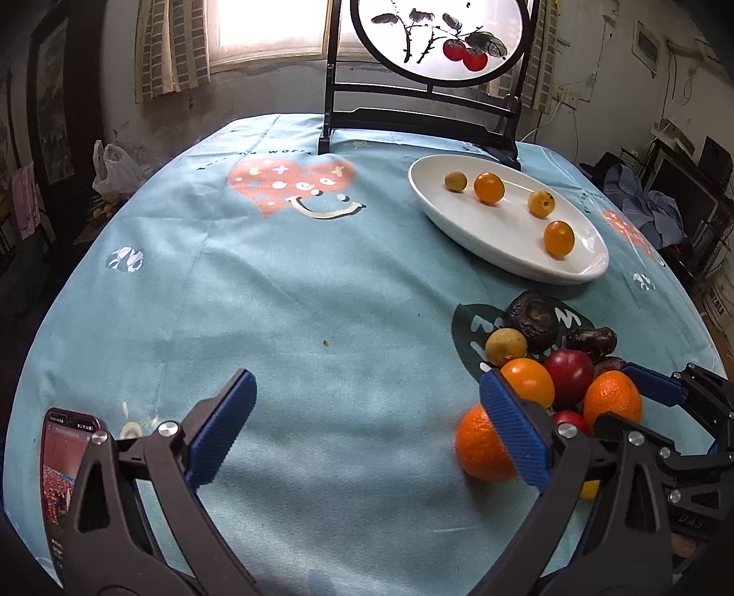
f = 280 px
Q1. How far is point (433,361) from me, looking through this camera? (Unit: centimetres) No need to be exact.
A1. approx. 17 centimetres

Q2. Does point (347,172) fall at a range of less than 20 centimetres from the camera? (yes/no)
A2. no

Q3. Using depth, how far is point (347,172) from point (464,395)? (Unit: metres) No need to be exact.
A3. approx. 0.29 metres

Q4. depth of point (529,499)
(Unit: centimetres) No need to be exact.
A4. approx. 11 centimetres

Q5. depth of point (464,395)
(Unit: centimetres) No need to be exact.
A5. approx. 16 centimetres

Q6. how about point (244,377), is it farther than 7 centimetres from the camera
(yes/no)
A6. yes

